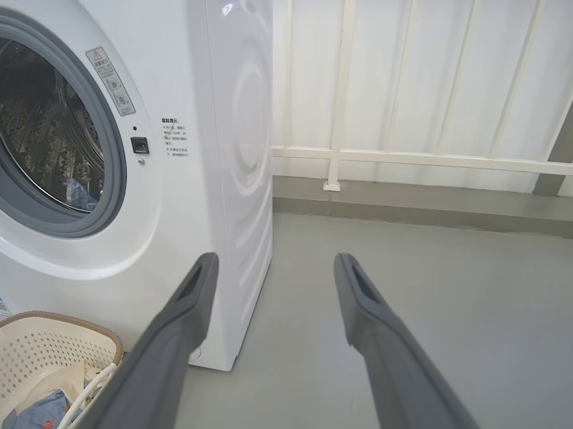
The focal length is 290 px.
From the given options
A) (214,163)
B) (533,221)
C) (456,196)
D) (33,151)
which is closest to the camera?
(214,163)

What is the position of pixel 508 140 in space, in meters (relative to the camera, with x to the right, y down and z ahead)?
(0.806, -0.268, 1.109)

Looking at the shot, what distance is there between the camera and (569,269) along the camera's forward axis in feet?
2.965

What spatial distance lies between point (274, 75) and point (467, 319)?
97.8cm

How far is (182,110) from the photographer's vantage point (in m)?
0.323

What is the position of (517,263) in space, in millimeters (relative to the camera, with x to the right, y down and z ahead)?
(707, 149, 937)

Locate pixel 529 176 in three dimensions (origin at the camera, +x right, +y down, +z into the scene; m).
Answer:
(1.001, -0.159, 1.260)

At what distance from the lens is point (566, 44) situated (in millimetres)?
950

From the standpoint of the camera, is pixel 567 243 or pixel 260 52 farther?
pixel 567 243

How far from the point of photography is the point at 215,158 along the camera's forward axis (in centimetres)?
38.4

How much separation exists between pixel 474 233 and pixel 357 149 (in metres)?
0.509

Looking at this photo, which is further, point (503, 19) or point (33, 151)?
point (503, 19)

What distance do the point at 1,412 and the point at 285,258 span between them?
2.356 feet

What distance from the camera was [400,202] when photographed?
1181 millimetres

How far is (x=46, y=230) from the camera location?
1.547 ft

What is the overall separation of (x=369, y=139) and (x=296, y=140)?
280 millimetres

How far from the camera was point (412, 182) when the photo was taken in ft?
4.390

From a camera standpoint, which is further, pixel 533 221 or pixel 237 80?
pixel 533 221

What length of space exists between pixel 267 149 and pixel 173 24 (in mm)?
388

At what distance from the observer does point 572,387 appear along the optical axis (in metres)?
0.572

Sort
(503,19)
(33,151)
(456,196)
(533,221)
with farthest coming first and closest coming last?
(456,196) → (533,221) → (503,19) → (33,151)

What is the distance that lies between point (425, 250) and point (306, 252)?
387 mm

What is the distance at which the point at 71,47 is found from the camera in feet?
1.054
